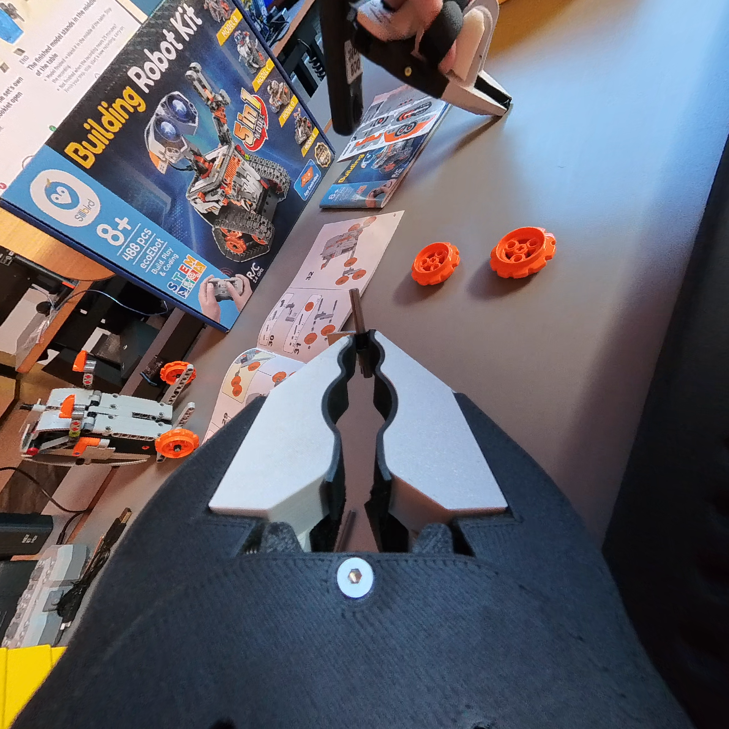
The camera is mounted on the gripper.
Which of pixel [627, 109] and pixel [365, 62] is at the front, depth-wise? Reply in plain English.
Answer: The nearer one is pixel [627, 109].
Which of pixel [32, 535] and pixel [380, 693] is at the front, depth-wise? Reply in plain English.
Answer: The nearer one is pixel [380, 693].
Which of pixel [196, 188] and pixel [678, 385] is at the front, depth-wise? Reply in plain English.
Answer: The nearer one is pixel [678, 385].
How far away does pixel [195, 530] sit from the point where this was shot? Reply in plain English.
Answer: 6.1cm from the camera.
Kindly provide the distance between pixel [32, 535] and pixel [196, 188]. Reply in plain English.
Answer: 54.1cm
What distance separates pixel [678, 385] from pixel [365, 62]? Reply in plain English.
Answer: 75.5cm
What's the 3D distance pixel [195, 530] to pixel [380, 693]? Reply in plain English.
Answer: It's about 4.3cm.
